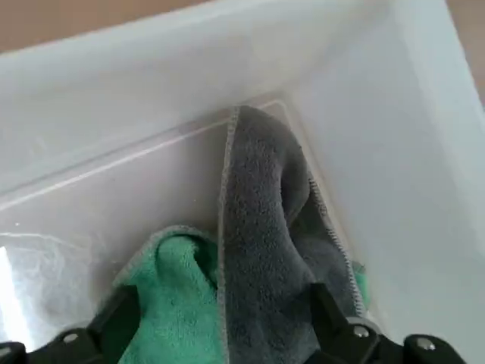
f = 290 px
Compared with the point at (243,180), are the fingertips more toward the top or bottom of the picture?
bottom
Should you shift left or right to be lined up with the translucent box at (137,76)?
left
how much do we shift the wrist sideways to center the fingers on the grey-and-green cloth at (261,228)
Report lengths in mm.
17 mm right
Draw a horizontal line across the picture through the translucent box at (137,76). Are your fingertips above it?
no
